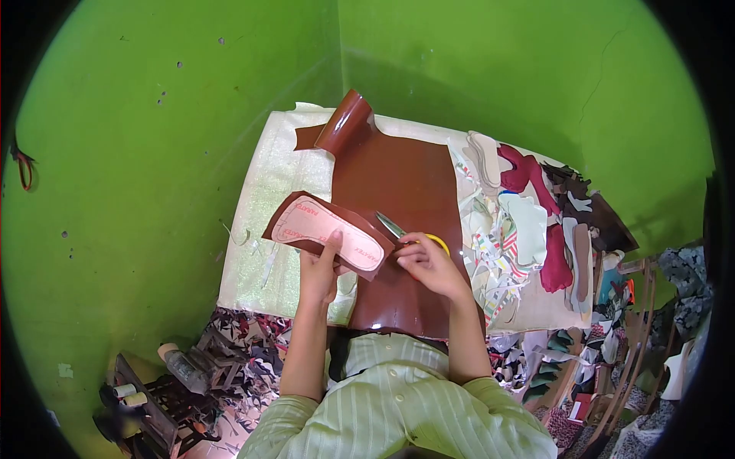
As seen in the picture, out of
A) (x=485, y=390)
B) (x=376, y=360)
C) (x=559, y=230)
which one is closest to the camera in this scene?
(x=485, y=390)

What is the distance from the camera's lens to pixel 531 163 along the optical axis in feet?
2.090

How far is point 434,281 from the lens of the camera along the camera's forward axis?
0.348m

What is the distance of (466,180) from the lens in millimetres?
619

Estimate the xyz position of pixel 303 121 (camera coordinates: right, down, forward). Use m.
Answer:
(-0.177, -0.335, 0.654)

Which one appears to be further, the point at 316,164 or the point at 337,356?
the point at 316,164

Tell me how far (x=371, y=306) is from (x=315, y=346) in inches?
8.12

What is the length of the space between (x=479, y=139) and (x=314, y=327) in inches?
26.44

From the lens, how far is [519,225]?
0.556 meters

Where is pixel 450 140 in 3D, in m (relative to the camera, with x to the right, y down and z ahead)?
(0.270, -0.273, 0.644)

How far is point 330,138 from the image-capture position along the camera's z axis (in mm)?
512

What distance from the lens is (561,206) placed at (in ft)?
1.849

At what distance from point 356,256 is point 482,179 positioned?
477 millimetres

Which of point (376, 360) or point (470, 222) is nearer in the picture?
point (376, 360)

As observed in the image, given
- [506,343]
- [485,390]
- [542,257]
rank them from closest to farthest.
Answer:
[485,390]
[542,257]
[506,343]

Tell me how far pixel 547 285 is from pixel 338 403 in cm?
64.8

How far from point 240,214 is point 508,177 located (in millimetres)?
790

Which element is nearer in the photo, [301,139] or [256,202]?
[256,202]

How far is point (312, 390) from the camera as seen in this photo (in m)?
0.323

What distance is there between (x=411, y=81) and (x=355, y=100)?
0.680 meters

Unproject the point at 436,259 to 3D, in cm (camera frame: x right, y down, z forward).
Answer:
(11.9, 4.6, 35.7)

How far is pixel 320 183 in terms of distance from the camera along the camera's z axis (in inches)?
24.25

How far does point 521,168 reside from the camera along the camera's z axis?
2.043 feet
